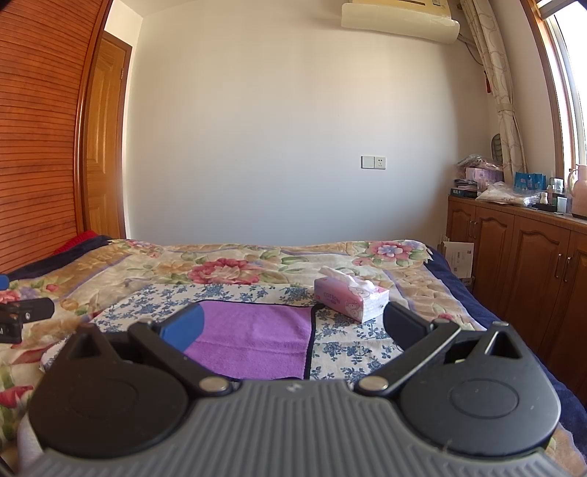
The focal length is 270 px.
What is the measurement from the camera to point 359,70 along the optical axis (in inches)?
64.54

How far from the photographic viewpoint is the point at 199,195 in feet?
6.356

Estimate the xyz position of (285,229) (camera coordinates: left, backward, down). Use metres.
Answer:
(0.073, -1.946, -0.084)

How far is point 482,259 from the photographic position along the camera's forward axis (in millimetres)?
1341

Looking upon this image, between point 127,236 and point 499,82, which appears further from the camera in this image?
point 127,236

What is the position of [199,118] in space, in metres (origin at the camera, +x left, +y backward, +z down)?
(0.718, -1.798, -0.916)

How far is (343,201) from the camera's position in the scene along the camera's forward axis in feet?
6.146

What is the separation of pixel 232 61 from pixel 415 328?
2.165m

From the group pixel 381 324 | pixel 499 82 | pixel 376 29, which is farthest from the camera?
pixel 376 29

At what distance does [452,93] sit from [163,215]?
2.480 meters

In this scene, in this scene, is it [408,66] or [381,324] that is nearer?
[381,324]

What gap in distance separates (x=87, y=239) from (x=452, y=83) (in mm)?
2553

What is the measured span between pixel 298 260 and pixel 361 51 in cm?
163.5

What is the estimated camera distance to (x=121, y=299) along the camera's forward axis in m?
0.662

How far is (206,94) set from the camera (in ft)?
5.741

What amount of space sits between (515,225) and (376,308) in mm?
1040

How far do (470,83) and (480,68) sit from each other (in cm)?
22.8

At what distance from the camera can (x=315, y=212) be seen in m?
1.905

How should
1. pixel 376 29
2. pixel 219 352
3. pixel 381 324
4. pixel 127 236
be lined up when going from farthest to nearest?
pixel 127 236 > pixel 376 29 > pixel 381 324 > pixel 219 352

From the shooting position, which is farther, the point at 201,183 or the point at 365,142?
the point at 201,183

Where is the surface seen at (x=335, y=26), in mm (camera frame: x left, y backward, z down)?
(-300, -1555, -1602)

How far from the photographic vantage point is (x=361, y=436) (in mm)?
40

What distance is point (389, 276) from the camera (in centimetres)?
87.5
